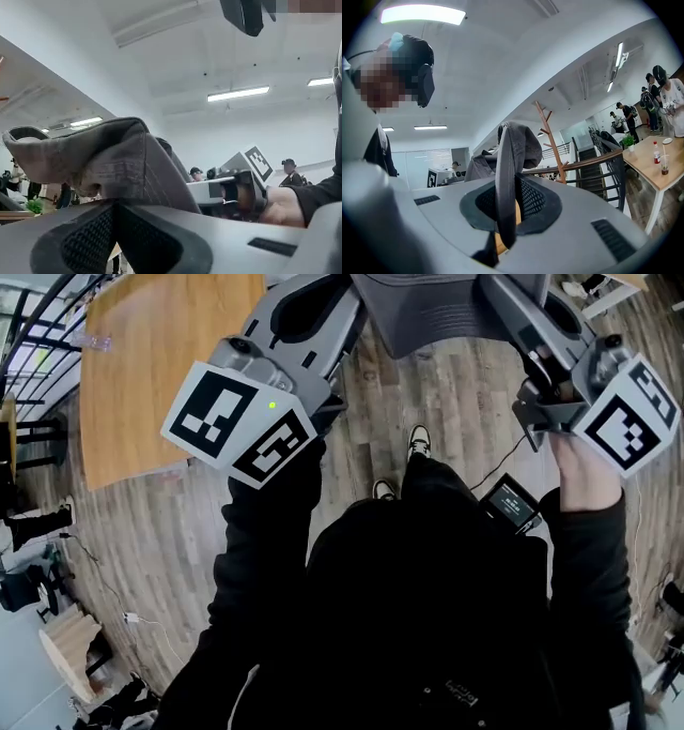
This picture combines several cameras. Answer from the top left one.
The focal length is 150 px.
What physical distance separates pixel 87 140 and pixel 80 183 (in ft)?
0.12

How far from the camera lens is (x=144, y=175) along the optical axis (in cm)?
9.1

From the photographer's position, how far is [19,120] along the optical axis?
2.85 metres

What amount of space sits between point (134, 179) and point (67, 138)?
0.171 ft

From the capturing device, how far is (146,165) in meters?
0.09

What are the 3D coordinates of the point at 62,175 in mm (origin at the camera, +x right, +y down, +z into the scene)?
(-77, 30, 88)

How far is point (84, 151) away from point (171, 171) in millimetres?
59

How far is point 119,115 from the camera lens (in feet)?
6.77

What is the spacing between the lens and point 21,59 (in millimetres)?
617

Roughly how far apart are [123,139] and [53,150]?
0.05 m

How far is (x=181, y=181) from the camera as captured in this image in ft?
0.31

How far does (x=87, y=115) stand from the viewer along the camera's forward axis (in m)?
3.27

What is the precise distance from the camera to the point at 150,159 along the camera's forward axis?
0.09m

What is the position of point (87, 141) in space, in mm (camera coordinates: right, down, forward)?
(-53, 4, 86)

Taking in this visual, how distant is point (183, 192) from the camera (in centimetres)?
9.2

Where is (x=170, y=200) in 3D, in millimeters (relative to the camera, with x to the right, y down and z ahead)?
(1, 39, 90)

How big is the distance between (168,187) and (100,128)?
5.7 centimetres
